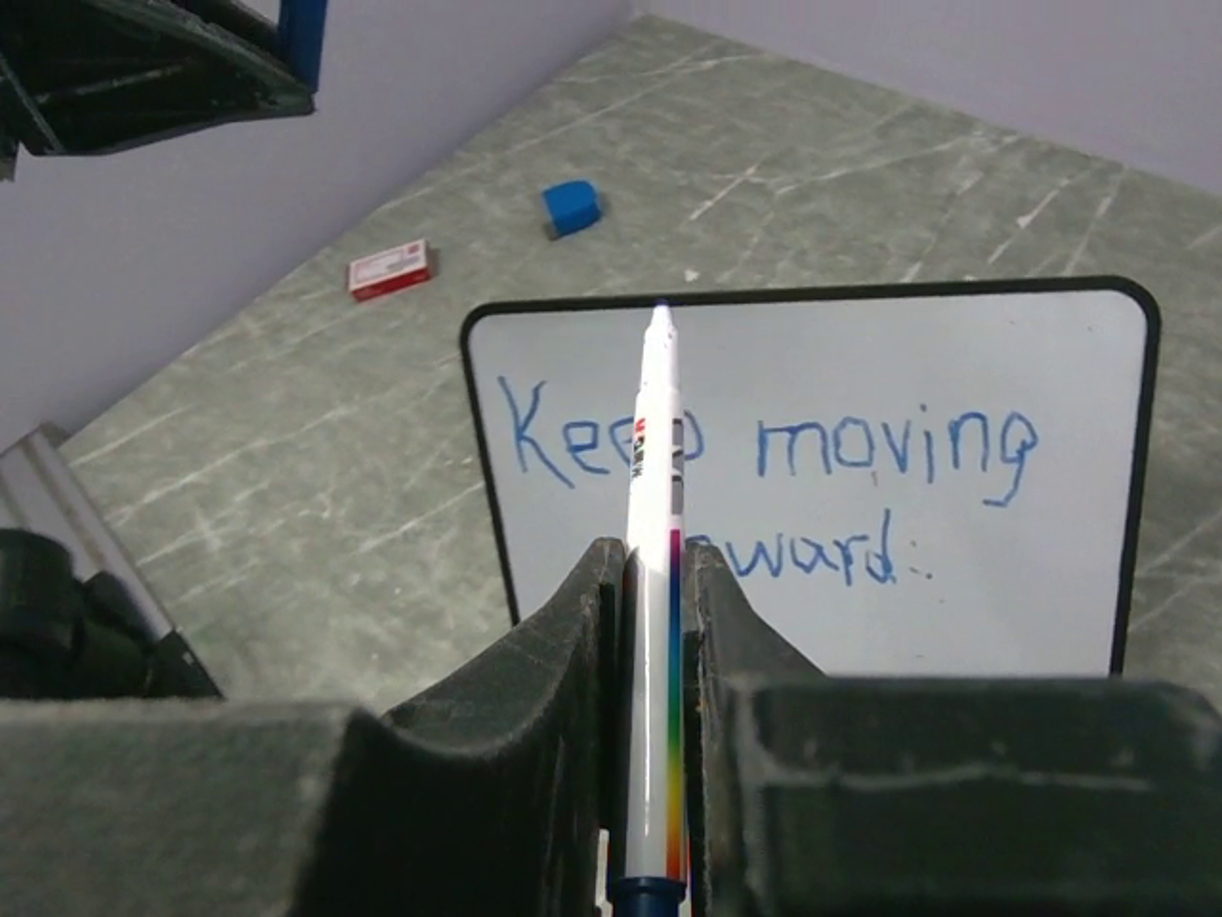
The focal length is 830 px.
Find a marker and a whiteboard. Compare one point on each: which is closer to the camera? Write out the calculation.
Marker: pixel (648, 860), depth ≈ 9.9 cm
Whiteboard: pixel (919, 415), depth ≈ 35.0 cm
Compare the depths: 9.9 < 35.0
Answer: marker
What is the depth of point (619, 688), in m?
0.12
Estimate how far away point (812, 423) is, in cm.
36.3
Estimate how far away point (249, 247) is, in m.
0.73
